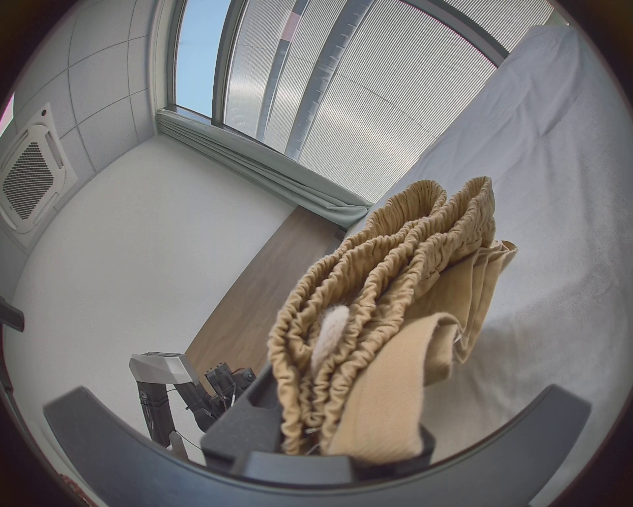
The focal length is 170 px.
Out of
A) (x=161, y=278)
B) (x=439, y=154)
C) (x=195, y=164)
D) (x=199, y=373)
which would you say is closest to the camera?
(x=439, y=154)

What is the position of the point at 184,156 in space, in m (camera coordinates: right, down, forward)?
(-1.314, -0.976, 1.301)

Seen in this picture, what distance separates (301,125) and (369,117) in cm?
47.1

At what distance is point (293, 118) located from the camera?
100.9cm

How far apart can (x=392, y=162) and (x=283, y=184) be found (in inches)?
31.62

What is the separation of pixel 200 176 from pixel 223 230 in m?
0.65

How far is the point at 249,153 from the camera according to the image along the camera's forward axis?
1.19 meters

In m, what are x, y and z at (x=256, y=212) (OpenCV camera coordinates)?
(-0.461, -0.329, 1.284)

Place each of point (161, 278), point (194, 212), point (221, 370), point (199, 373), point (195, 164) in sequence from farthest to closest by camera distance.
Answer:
point (195, 164) > point (194, 212) > point (161, 278) > point (199, 373) > point (221, 370)

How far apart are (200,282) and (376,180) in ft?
4.32

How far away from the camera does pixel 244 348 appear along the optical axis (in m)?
0.80

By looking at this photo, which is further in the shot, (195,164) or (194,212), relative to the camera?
(195,164)

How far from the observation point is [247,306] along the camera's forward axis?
0.92m

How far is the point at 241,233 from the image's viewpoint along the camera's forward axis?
45.39 inches

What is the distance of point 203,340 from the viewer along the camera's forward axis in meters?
0.76

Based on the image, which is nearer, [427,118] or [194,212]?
[427,118]

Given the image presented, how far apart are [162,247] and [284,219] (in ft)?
2.98

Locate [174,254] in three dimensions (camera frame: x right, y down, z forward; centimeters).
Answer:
(-91.9, 0.5, 91.4)

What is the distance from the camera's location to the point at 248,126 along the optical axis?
3.888ft

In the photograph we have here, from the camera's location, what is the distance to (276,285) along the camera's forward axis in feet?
3.40

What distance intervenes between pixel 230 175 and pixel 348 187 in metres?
1.06

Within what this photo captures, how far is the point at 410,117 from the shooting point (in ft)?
2.40

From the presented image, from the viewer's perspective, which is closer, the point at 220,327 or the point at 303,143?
the point at 220,327
